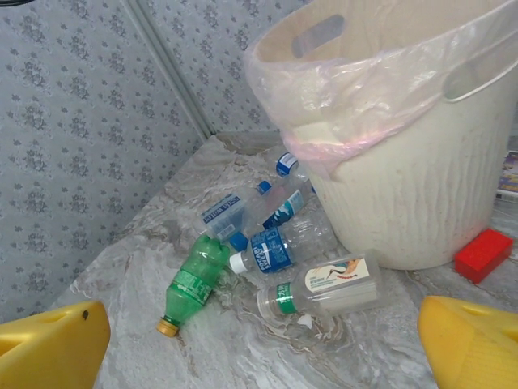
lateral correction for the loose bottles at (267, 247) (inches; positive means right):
0.4
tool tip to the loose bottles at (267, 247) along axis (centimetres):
31.3
